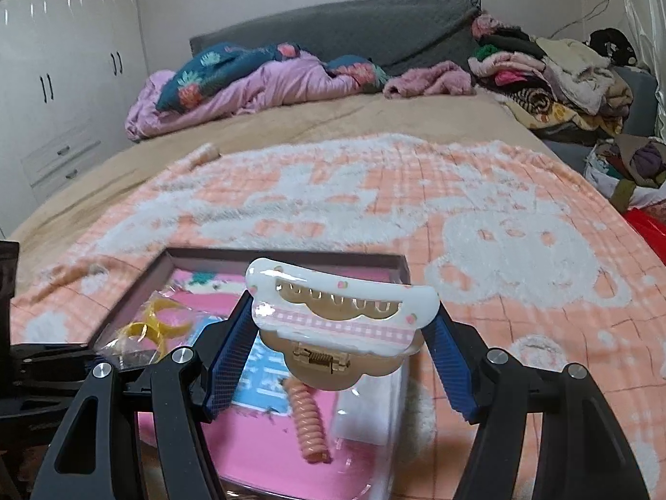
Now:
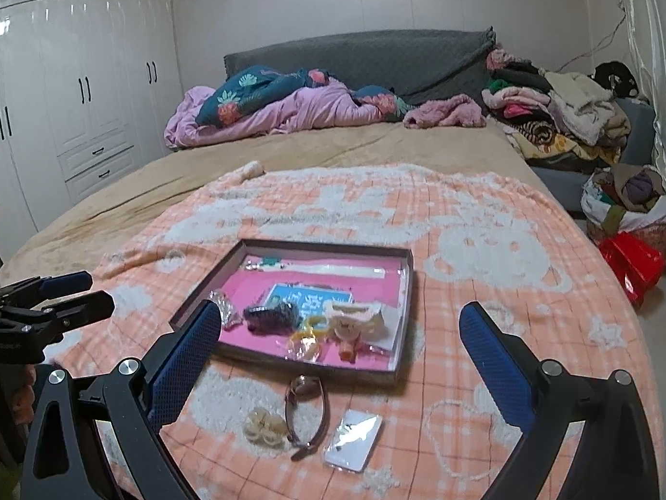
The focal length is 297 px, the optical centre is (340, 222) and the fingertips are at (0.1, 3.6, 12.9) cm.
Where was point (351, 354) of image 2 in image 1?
[321, 455]
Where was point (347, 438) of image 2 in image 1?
out of view
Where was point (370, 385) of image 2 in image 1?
out of view
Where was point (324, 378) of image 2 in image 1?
[266, 498]
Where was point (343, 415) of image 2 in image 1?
out of view
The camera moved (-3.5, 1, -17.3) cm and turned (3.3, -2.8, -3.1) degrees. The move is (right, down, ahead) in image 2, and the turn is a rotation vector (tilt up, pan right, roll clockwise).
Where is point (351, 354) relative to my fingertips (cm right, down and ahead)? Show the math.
Same point in image 1: (321, 455)
Lens distortion: too large to triangulate
Estimated depth ≈ 31.7 cm
Right of the camera ≈ 1.3 cm
Down from the camera ≈ 15.2 cm
Offset = (right, down, depth) − fingertips = (1.3, 15.2, 31.7) − (0.1, 3.6, 12.9) = (1.2, 11.6, 18.8) cm
Is that point where the fingertips would close? no
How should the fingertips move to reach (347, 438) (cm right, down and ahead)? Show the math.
Same point in image 1: out of view, so can't triangulate
Estimated depth ≈ 23.2 cm
Right of the camera ≈ 0.7 cm
Down from the camera ≈ 21.0 cm
Offset = (right, down, depth) − fingertips = (0.7, 21.0, 23.2) − (0.1, 3.6, 12.9) = (0.6, 17.4, 10.3) cm
Is that point where the fingertips would close? no
